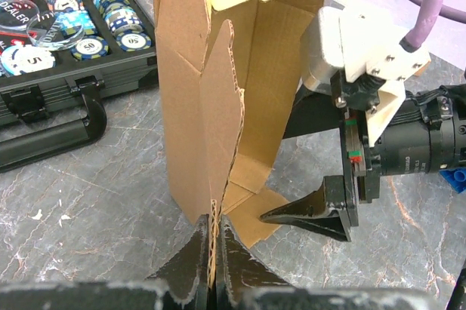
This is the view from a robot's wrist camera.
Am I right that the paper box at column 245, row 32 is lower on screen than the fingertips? No.
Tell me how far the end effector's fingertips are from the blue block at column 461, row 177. 14.6 in.
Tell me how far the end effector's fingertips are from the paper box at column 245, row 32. 6.6 in.
